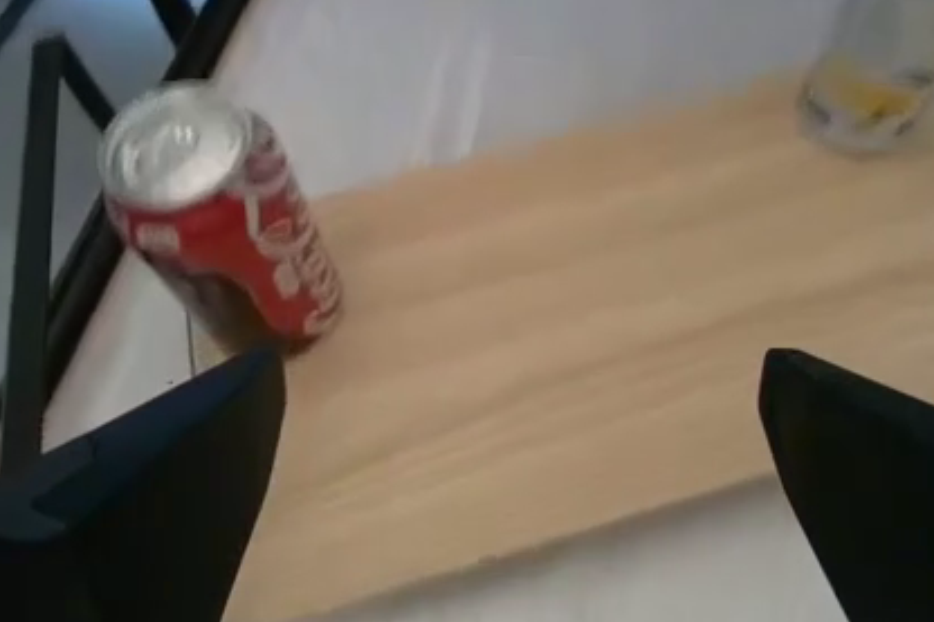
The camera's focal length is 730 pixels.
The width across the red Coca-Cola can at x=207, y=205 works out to 5.8 cm.
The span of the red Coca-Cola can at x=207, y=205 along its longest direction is 11.6 cm.
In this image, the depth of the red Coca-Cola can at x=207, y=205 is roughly 23.9 cm.
